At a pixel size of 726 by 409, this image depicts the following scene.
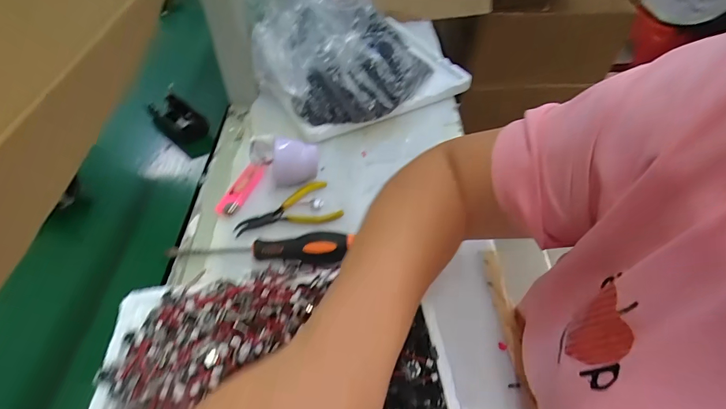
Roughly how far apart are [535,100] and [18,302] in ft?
4.100

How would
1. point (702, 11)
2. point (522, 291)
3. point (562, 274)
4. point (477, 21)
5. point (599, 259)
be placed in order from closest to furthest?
point (599, 259), point (562, 274), point (522, 291), point (477, 21), point (702, 11)

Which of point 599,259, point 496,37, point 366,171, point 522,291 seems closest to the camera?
point 599,259

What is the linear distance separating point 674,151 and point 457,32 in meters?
0.769

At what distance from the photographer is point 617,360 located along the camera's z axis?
0.679 ft

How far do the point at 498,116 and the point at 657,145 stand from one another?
101.6 centimetres

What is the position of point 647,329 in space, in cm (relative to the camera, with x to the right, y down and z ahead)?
(14.6, 6.4, 19.9)

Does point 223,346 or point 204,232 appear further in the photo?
point 204,232

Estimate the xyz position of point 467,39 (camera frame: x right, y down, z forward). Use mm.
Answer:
(251, -395, 926)

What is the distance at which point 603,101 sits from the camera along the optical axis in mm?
246

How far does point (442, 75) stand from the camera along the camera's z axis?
602mm

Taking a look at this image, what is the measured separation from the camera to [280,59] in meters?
0.508

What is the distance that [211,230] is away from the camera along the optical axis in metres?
0.421

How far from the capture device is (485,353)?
0.336m

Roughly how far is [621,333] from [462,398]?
144mm

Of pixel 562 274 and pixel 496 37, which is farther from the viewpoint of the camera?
pixel 496 37

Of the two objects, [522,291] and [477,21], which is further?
[477,21]

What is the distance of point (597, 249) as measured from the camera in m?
0.241

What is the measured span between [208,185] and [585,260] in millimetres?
406

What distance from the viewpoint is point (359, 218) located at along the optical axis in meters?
0.445

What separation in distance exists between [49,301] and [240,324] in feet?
1.266

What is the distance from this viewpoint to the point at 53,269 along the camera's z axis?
1.673 ft

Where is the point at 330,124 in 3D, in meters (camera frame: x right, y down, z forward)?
(-0.043, -0.106, 0.513)
